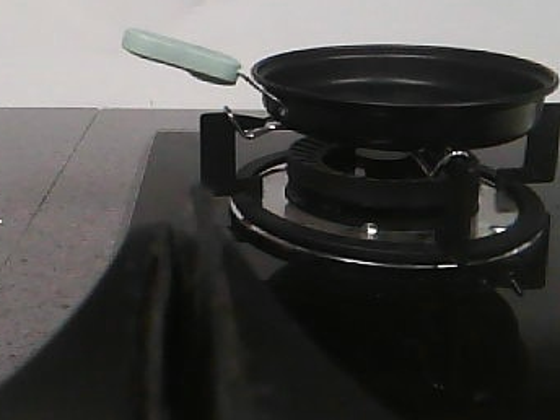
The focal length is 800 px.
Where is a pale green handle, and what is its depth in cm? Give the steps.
Location: (214, 67)
Edges: (122, 36), (238, 75)
Span in pixels = √((238 − 122)² + (75 − 36)²) = 122 px
Real span ≈ 6.4 cm
Depth = focal length × real span ÷ span in pixels = 800 × 6.4 ÷ 122 = 42.0 cm
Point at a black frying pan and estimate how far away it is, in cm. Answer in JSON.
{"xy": [464, 105], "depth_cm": 37.9}
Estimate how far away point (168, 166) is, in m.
0.570
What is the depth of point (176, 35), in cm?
73.7
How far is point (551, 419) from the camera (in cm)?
28.3
